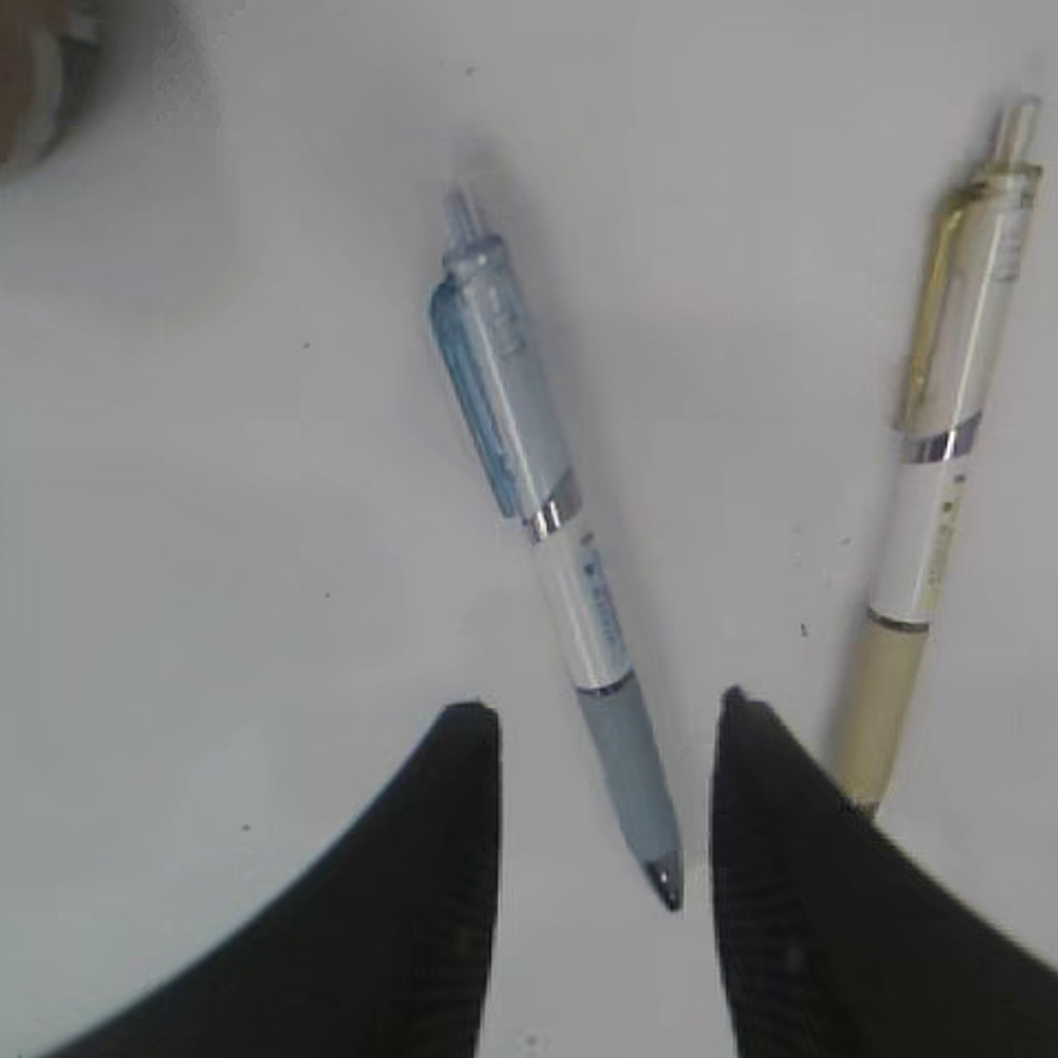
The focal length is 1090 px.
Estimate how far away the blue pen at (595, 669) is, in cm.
21.6
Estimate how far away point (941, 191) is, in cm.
19.2
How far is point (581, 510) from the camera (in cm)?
19.9
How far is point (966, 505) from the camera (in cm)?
21.0
